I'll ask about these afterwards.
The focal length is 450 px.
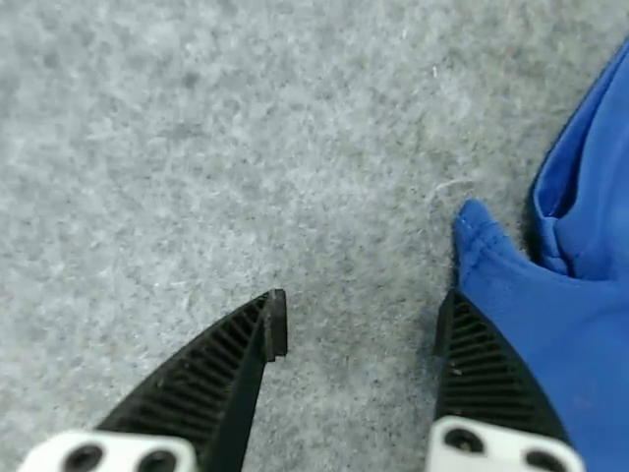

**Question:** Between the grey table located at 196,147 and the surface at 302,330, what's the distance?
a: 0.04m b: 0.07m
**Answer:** b

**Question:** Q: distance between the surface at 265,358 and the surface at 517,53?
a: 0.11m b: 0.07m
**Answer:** a

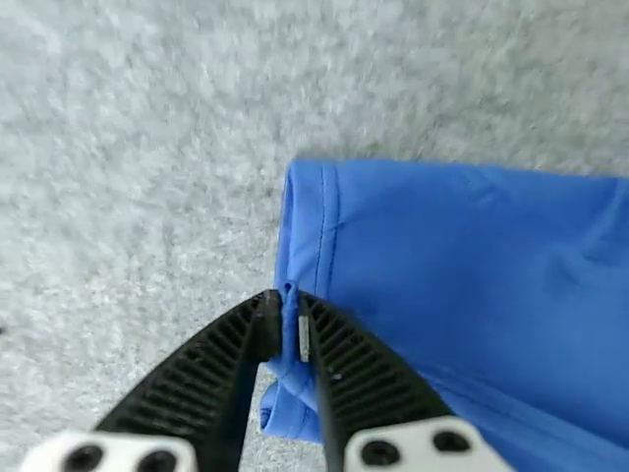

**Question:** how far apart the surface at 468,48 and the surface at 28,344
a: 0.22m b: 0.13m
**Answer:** a

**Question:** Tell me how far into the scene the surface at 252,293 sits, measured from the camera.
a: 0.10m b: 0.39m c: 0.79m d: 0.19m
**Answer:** d

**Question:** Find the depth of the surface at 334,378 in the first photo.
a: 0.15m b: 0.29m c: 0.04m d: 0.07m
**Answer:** a

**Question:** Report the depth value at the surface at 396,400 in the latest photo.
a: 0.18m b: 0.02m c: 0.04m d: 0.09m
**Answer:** d

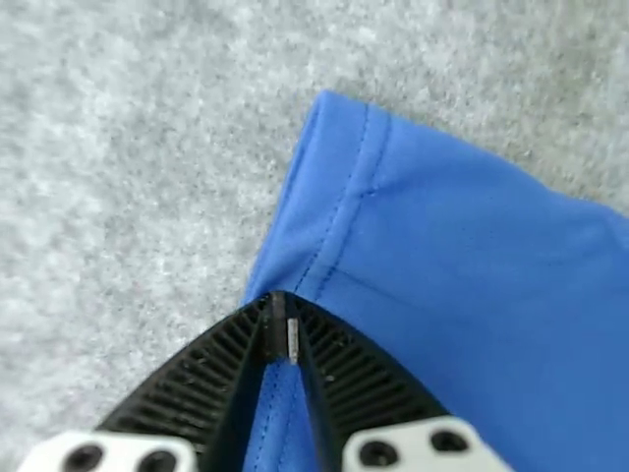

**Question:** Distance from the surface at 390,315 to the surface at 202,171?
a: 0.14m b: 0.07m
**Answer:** b

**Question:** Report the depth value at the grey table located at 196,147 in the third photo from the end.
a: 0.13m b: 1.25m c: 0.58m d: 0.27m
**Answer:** a

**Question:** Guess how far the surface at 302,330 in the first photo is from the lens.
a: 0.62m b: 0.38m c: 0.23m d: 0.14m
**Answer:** d

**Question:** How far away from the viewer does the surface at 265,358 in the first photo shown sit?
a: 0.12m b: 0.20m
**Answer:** a

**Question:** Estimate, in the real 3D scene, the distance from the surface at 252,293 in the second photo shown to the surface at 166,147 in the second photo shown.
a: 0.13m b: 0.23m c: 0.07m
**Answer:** c

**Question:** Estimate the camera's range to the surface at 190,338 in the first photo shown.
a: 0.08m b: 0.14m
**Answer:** b

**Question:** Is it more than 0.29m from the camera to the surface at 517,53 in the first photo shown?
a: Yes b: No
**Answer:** b

